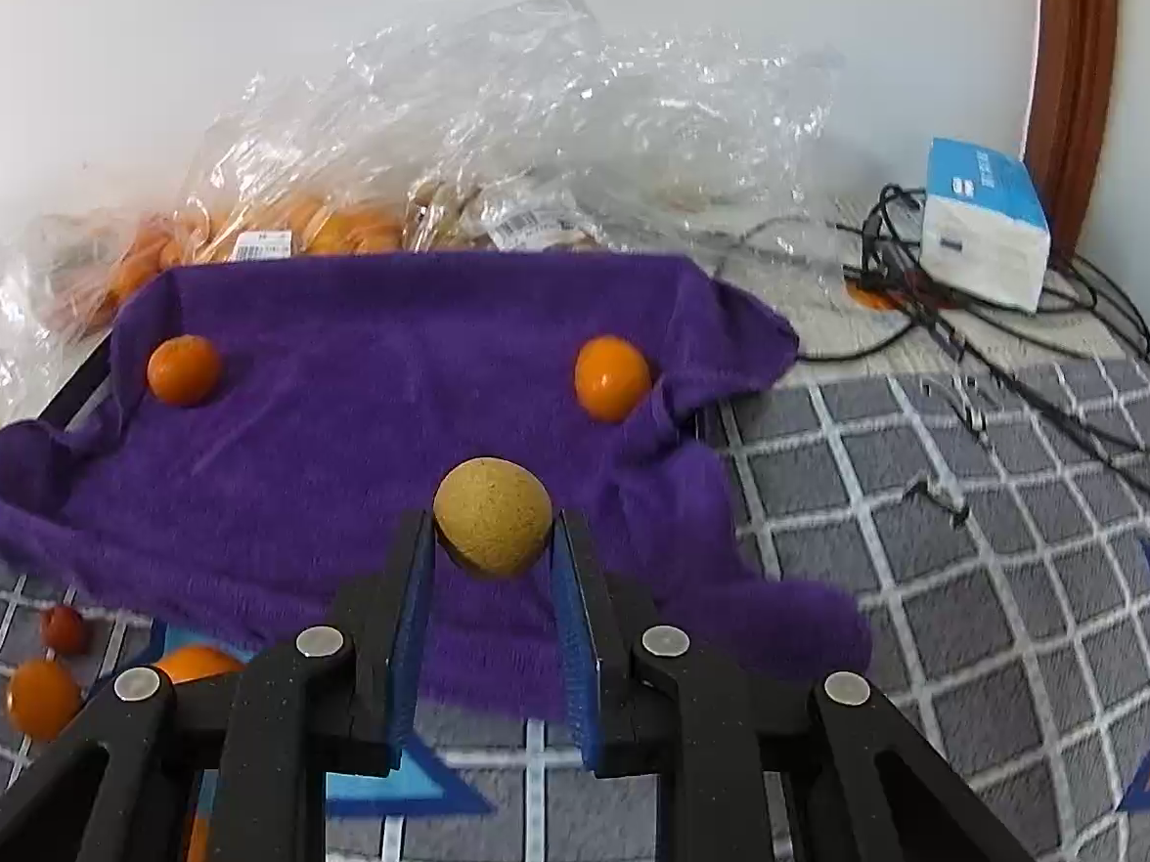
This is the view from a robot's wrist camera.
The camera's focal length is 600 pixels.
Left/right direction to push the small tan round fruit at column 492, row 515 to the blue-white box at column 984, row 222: right.
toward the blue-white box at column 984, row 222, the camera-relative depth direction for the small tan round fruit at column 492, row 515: farther
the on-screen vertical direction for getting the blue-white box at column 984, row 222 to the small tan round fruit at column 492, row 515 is down
